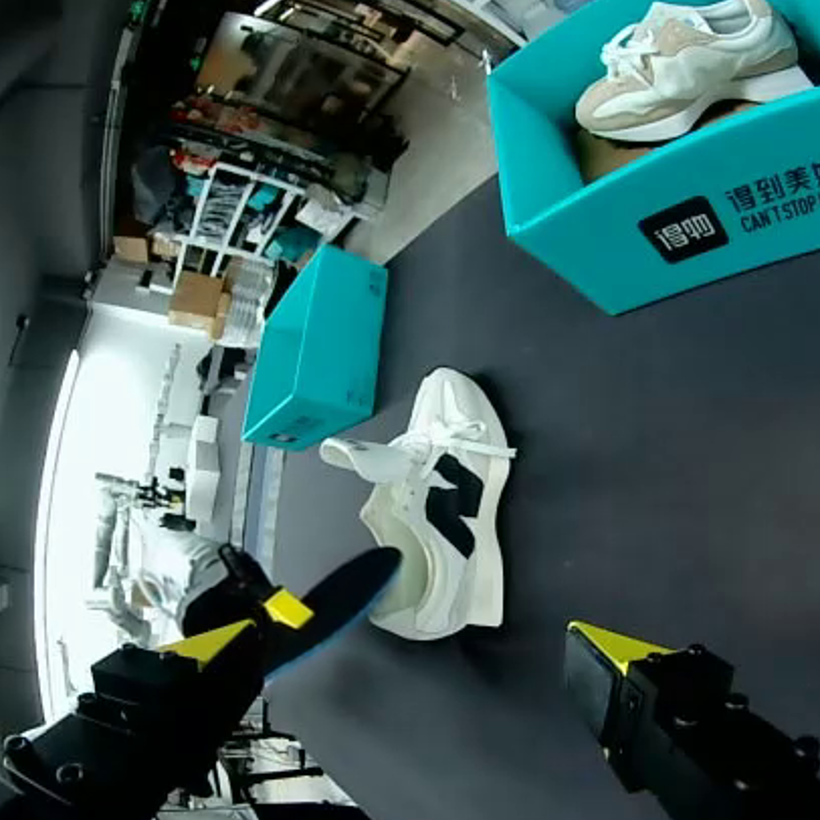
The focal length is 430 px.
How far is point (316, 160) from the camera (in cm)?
260.4
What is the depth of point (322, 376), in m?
0.635
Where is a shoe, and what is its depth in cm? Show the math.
Position in the image: (437, 481)
Edges: (409, 424), (468, 623)
Apparent size = √((468 - 409)² + (623 - 424)²) = 208 px
Real size ≈ 20.9 cm
Distance = focal length · real size / apparent size = 430 · 20.9 / 208 = 43.2 cm
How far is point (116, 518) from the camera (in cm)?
149.4
